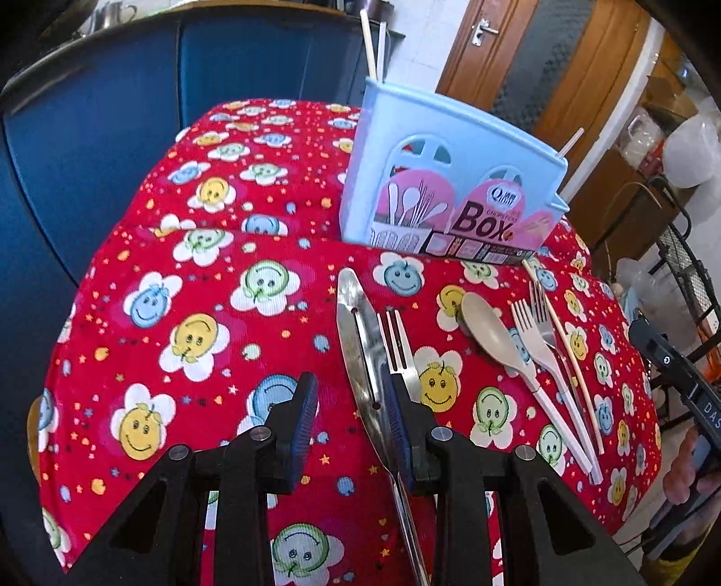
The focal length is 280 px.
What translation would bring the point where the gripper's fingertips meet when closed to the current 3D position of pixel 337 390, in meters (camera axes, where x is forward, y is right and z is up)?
(0.004, -0.008, -0.006)

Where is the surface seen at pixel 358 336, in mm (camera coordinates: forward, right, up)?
(148, 2, -14)

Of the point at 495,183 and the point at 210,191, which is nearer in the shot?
the point at 495,183

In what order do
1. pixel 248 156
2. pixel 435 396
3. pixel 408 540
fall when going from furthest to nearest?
1. pixel 248 156
2. pixel 435 396
3. pixel 408 540

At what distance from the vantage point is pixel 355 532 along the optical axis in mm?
97

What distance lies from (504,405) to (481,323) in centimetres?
5.4

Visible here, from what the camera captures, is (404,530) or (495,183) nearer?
(404,530)

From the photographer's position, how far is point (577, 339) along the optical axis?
0.630 ft

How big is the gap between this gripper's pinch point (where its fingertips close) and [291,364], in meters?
0.03

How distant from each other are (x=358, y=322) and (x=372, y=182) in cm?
8.6

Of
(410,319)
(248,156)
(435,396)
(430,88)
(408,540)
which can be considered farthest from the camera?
(430,88)

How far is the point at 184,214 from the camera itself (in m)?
0.18

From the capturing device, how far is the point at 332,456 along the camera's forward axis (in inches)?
4.60

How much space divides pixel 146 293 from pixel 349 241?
14.5cm

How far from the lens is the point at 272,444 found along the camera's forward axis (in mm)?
72

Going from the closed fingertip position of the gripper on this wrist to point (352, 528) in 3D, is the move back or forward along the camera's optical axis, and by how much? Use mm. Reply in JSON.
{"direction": "back", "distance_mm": 32}

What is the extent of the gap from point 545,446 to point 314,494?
144 millimetres

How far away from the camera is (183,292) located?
143mm

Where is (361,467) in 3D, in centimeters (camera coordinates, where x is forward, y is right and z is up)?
(11.6, 0.3, -7.5)

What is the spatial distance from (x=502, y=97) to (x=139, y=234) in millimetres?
1567

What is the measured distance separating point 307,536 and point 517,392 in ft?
0.48

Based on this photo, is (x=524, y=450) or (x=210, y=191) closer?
(x=524, y=450)

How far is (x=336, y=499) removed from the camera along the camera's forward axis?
106 millimetres

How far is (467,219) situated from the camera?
178 mm

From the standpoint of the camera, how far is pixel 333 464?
115mm

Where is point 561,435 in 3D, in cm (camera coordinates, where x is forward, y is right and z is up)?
(13.7, 14.2, -8.7)

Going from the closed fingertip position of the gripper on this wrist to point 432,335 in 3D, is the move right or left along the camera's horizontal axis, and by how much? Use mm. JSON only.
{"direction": "right", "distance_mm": 47}
